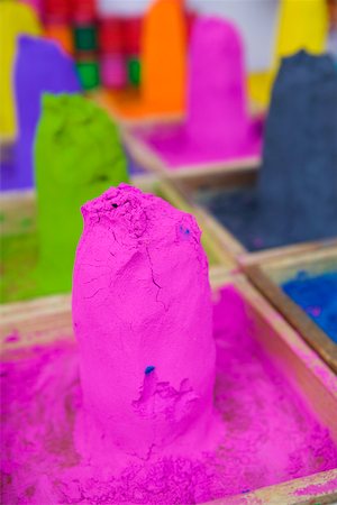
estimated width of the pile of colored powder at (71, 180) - 0.4 feet
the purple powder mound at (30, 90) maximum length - 0.8 feet
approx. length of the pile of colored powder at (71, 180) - 0.8 feet
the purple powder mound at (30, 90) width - 0.3 feet
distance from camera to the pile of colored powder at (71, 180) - 3.6 feet
